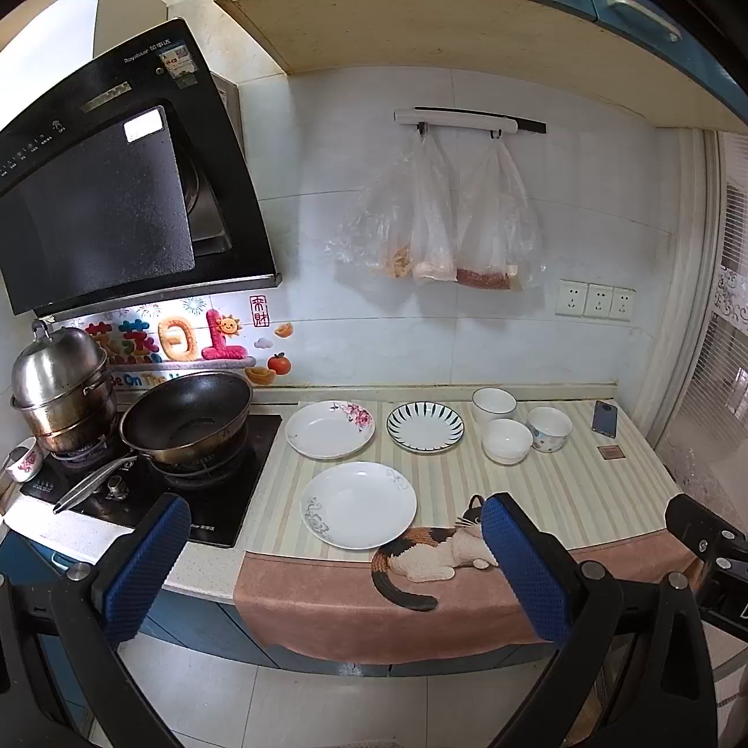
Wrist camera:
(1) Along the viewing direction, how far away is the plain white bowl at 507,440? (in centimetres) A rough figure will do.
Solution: 70 centimetres
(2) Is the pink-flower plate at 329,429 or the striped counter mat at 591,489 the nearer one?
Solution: the striped counter mat
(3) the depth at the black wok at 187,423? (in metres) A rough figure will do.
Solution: 0.78 metres
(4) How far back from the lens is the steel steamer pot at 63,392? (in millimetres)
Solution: 633 millimetres
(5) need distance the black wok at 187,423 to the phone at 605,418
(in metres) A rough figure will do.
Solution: 1.07 metres
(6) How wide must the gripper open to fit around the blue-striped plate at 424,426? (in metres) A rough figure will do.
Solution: 0.18 metres
